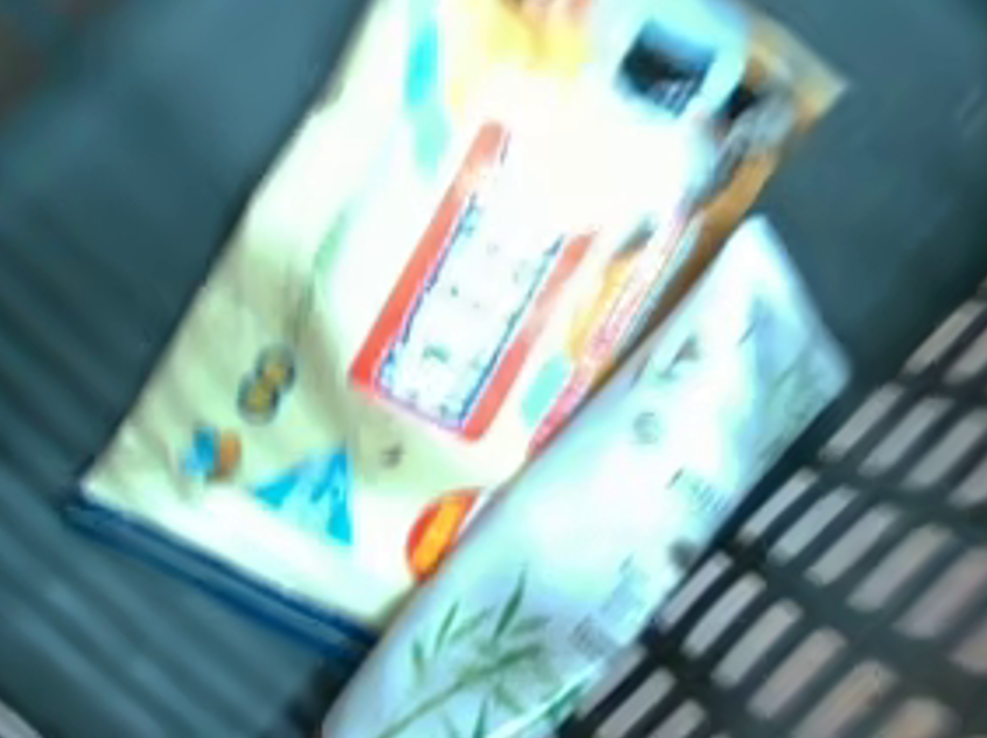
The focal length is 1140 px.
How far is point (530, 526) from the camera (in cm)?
31.4
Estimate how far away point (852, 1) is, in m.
0.351
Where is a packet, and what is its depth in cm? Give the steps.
Pixel: (561, 113)
Edges: (278, 162), (587, 392)
Size in the image = √((587 − 278)² + (392 − 162)²) = 385 px
True size ≈ 10.9 cm
Distance = focal length × true size / size in the image = 1140 × 10.9 / 385 = 32.3 cm
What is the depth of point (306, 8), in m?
0.326
